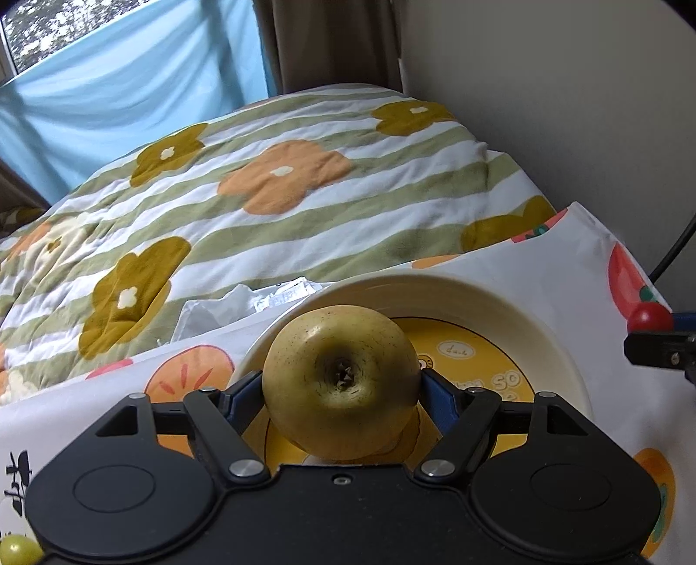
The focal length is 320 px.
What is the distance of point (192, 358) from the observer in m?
0.215

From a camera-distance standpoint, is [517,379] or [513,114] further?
[513,114]

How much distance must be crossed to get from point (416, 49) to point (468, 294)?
3.759 feet

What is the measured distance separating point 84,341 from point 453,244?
69.0cm

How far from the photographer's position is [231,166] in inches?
27.57

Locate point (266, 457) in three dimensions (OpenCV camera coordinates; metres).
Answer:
(-0.042, 0.086, 0.162)

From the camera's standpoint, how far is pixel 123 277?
0.538 meters

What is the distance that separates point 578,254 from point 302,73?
119.8 centimetres

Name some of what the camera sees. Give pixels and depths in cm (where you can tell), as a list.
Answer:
- striped flower-print quilt (283, 183): 62.8 cm
- yellow-green apple (342, 383): 12.5 cm
- small green fruit (18, 550)
- cream bowl (500, 304): 17.6 cm

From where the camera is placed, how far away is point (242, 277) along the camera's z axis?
1.598 feet

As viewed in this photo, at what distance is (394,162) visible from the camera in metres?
0.633

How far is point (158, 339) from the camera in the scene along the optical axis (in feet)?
1.391

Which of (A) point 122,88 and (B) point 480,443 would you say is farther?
(A) point 122,88

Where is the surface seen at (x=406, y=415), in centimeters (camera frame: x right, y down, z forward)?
(2.7, 4.8, 13.0)

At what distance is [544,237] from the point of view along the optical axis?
9.58 inches

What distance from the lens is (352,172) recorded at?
0.631 metres

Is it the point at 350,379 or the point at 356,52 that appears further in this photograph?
the point at 356,52

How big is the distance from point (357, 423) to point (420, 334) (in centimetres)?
9.4
